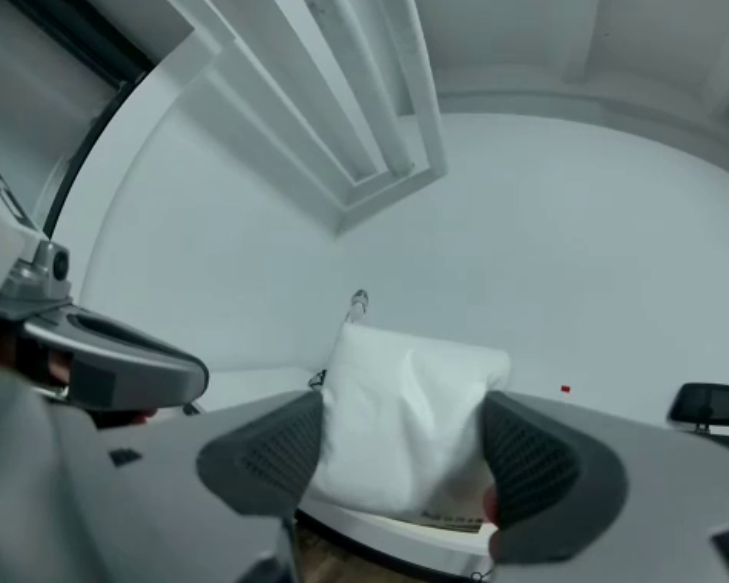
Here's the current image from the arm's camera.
### In this image, is point (395,157) over 80 cm away from the camera? Return JSON.
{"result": true}

### how far away is the tissue at pixel (407,416) from the camera in this shot
Use centimetres. Return JSON.
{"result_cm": 8.9}

### Give me the depth of point (450,324). Use centimetres. Return JSON.
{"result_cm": 89.6}

### what is distance of point (527,120) to the camera
Use centimetres. Return JSON.
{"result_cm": 92.2}

